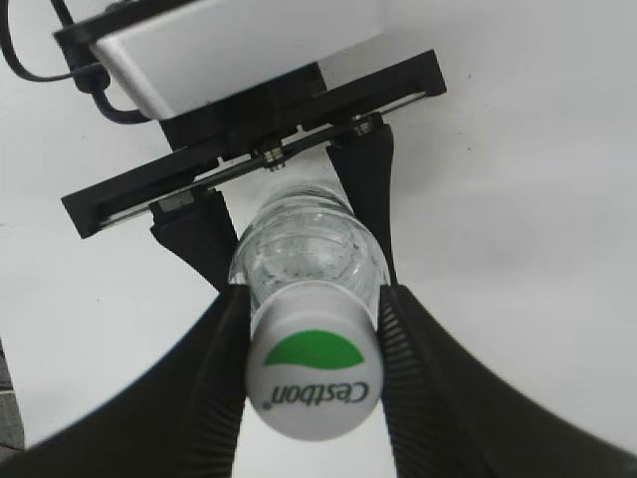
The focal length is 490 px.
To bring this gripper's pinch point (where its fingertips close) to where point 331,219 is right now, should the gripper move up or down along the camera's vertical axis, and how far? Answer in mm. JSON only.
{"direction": "up", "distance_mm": 26}

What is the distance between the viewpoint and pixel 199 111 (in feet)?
0.596

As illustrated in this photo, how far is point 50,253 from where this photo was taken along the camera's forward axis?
0.984ft

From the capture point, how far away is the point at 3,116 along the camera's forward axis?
0.290 meters

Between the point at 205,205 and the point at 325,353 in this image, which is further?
the point at 205,205

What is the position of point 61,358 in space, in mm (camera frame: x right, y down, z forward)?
(-162, 86, 308)

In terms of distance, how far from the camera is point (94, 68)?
0.220 m

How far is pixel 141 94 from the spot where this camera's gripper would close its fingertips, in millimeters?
74

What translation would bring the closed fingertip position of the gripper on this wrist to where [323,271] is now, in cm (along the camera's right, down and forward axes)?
(0.2, -0.8, 4.2)

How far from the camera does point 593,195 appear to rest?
304 mm

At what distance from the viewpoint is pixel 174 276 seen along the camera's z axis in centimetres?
30.4

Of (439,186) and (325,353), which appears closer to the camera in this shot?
(325,353)

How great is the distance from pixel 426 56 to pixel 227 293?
150 millimetres

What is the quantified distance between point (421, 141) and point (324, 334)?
21.4 centimetres

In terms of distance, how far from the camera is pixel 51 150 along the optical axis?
293 millimetres

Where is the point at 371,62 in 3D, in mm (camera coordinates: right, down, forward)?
(30, -94, 291)

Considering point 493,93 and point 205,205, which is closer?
point 205,205

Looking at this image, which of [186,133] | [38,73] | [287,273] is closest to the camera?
[287,273]

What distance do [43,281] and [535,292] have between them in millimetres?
306

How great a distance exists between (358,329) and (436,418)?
37 millimetres

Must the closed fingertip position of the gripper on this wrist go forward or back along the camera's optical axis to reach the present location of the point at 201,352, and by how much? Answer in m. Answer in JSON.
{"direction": "back", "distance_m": 0.034}

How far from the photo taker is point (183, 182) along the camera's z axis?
217 mm

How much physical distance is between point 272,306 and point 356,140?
0.107 meters

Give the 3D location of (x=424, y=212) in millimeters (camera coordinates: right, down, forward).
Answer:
(64, -5, 303)

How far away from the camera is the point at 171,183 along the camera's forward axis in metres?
0.215

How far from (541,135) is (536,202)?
0.133 ft

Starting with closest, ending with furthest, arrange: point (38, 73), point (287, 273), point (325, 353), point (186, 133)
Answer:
point (325, 353) → point (287, 273) → point (186, 133) → point (38, 73)
